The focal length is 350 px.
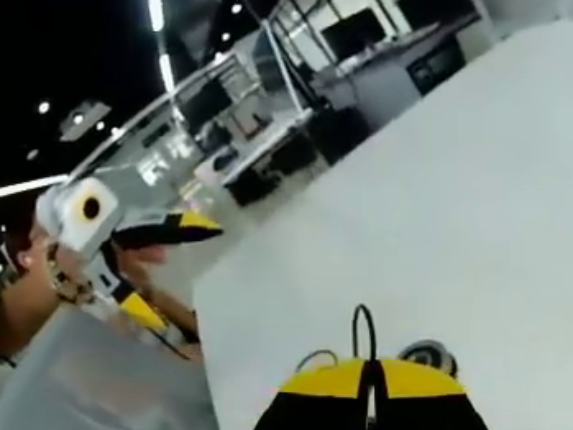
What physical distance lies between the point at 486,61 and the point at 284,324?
31.21 inches

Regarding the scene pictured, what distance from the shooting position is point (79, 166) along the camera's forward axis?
491.8cm

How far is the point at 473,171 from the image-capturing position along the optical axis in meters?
0.37

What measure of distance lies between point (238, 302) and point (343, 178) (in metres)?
0.30

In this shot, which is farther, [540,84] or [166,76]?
[166,76]

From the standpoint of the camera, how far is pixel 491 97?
0.51 meters

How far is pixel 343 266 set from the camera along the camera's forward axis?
382mm

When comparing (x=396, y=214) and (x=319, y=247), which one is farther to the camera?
(x=319, y=247)

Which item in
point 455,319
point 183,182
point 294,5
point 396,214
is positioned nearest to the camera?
point 455,319

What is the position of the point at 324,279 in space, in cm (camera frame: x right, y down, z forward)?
(4.1, 7.4, 38.8)

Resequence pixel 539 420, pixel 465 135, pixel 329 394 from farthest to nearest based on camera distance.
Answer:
pixel 465 135 → pixel 539 420 → pixel 329 394

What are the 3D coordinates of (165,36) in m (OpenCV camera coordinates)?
(-1.735, -2.249, 3.978)

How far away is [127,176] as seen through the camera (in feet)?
16.79

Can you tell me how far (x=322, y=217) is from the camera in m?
0.54

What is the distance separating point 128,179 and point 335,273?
5441mm

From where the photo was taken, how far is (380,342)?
0.26m

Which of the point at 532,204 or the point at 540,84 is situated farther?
the point at 540,84

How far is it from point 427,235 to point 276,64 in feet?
1.98

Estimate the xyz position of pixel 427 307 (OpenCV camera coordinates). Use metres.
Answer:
(0.110, 0.077, 0.255)

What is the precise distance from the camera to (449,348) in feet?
0.69

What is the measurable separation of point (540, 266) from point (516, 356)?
7.9 centimetres

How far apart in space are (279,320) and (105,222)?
0.21 m

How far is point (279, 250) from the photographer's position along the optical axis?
1.740ft
